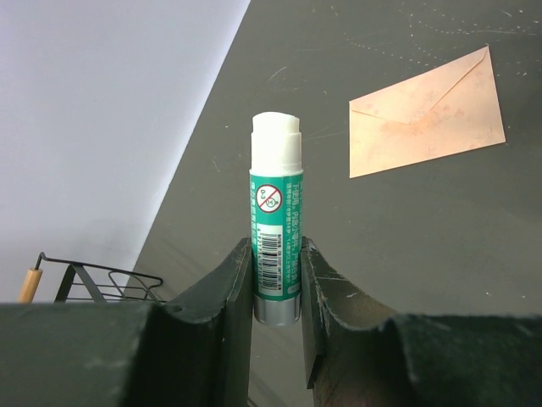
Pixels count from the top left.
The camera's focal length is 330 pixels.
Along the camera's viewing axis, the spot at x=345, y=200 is 15.7 inches out.
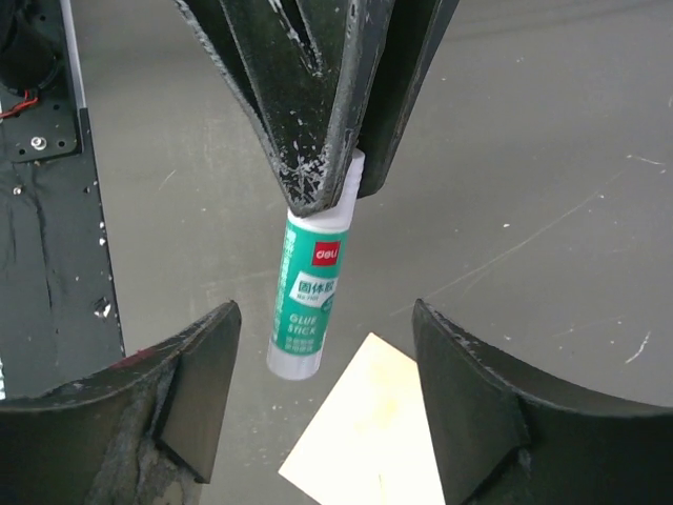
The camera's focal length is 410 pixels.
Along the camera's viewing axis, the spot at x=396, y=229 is 16.5 inches out.
